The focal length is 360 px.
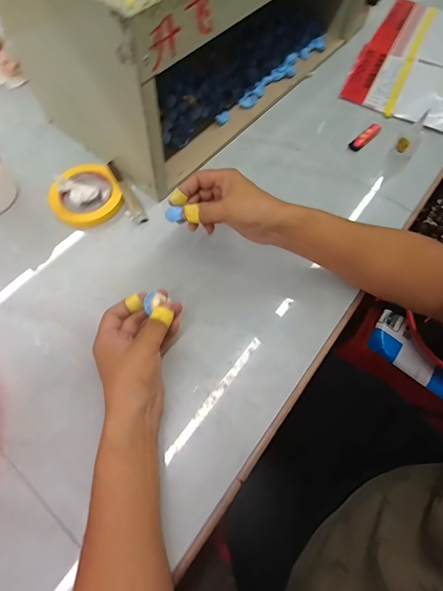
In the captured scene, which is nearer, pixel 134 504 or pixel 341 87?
pixel 134 504

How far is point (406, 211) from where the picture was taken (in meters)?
0.563

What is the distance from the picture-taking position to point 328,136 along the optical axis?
1.985 ft

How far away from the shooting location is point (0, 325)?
464 mm

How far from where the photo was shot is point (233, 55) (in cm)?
65.3

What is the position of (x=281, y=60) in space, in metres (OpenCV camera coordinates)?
(0.117, -0.459, 0.646)

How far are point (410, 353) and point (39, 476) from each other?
681 millimetres

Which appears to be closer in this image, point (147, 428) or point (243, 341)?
point (147, 428)

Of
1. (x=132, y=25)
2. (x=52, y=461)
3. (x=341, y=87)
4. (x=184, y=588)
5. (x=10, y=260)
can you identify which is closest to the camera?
(x=132, y=25)

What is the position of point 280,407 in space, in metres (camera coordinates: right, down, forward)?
(0.071, 0.129, 0.464)

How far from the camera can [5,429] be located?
0.429 m

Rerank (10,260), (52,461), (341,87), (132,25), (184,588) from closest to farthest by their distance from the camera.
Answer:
(132,25), (52,461), (10,260), (341,87), (184,588)

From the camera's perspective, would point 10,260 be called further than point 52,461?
Yes

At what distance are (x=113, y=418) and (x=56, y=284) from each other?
0.216 meters

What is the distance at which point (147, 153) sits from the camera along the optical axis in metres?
0.457

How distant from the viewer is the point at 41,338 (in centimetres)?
46.8

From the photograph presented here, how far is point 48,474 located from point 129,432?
0.128 meters

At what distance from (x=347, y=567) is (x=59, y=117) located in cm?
70.4

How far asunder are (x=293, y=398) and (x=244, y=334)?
9.5cm

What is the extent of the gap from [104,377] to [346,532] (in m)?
0.316

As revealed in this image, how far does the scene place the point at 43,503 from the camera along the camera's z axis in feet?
1.343

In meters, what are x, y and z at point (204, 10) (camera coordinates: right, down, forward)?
(-0.019, -0.309, 0.352)

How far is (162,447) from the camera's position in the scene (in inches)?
16.19
